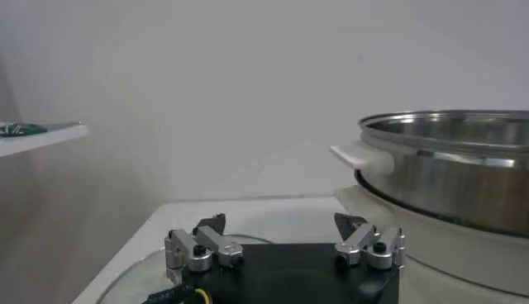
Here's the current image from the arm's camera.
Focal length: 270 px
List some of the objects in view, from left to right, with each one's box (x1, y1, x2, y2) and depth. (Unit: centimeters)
1. white electric cooker base: [73, 197, 529, 304]; 55.5 cm
2. stainless steel steamer pot: [331, 111, 529, 238]; 21.9 cm

